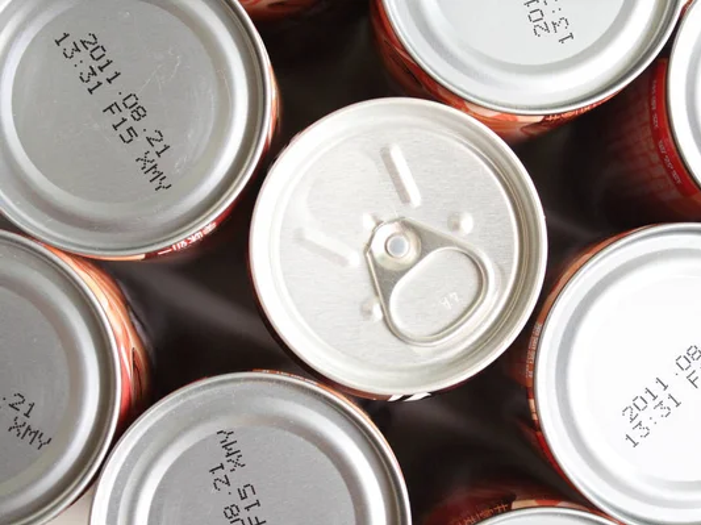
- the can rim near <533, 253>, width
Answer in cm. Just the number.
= 5.5
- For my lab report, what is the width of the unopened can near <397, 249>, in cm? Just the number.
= 5.7
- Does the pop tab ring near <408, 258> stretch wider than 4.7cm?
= No
